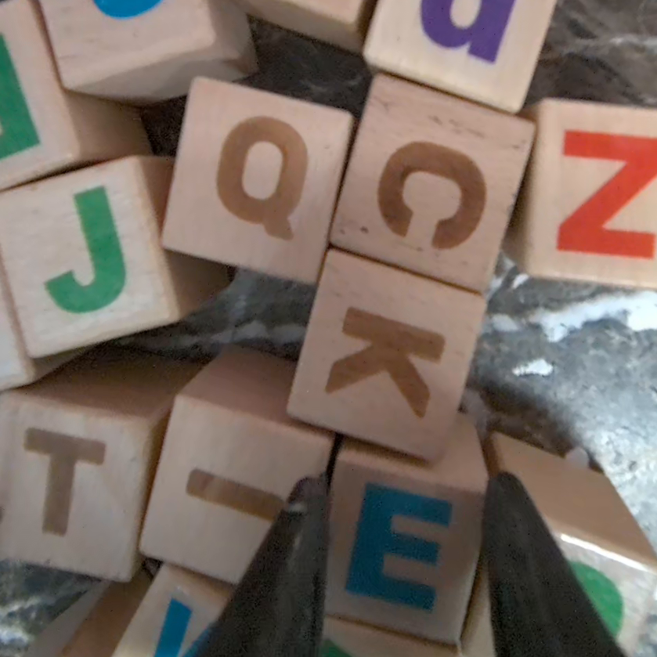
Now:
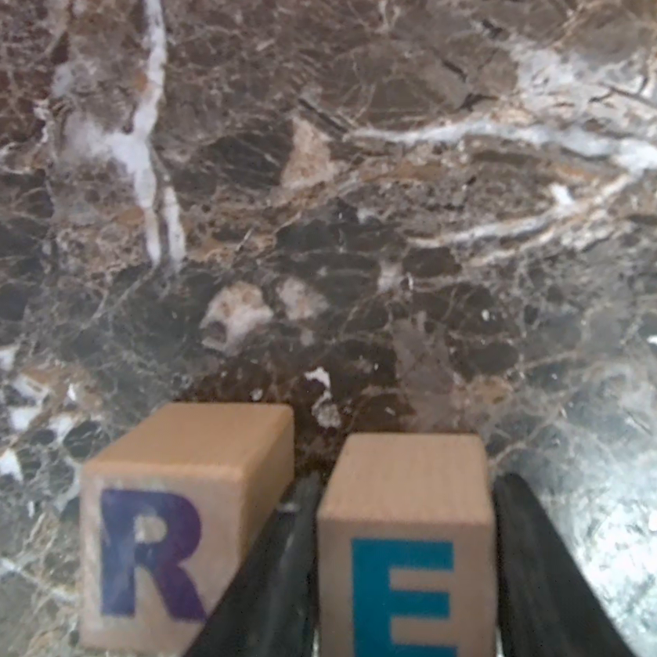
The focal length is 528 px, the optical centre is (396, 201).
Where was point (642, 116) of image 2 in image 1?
out of view
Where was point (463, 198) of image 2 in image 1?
out of view
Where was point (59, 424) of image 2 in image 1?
out of view
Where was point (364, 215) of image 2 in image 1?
out of view
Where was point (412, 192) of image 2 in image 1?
out of view
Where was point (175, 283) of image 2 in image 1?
out of view
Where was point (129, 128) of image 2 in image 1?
out of view
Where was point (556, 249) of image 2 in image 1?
out of view
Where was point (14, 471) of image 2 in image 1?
out of view
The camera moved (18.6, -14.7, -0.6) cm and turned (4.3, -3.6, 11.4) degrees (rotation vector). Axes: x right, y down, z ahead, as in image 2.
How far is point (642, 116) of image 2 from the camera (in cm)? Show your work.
Match in image 1: out of view, so can't triangulate
Depth by eye ≈ 10.8 cm
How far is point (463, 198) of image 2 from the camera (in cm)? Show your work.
Match in image 1: out of view, so can't triangulate
Depth by eye ≈ 11.2 cm
